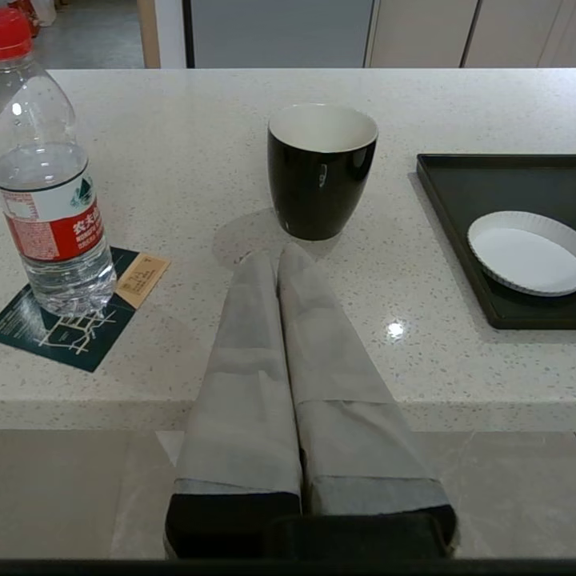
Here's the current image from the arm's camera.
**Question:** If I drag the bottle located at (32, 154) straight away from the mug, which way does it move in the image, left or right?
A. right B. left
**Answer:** B

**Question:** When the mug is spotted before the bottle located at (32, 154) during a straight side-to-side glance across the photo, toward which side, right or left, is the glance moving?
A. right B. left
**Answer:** B

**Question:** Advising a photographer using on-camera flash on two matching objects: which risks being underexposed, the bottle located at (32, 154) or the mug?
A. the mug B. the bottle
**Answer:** A

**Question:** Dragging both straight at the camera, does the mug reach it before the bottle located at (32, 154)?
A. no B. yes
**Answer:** A

